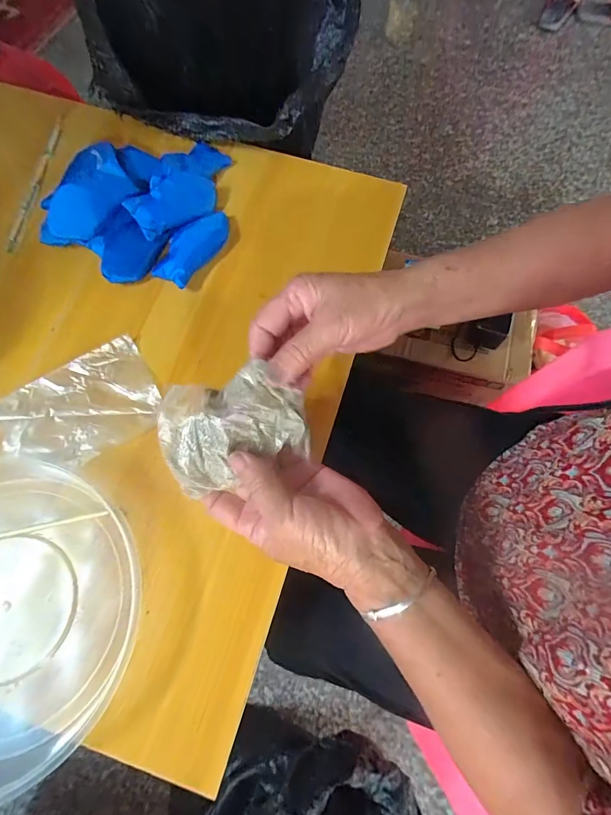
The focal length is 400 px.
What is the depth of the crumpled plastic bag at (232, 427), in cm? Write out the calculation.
Opposite edges: (160, 449), (303, 402)
True span ≈ 10.9 cm
Span in pixels = sqrt((303 - 160)^2 + (449 - 402)^2) = 151 px
Depth = focal length * true span / span in pixels = 400 * 10.9 / 151 = 28.9 cm
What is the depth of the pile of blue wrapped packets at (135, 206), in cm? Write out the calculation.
Opposite edges: (40, 228), (230, 227)
True span ≈ 20.2 cm
Span in pixels = sqrt((230 - 40)^2 + (228 - 227)^2) = 190 px
Depth = focal length * true span / span in pixels = 400 * 20.2 / 190 = 42.5 cm
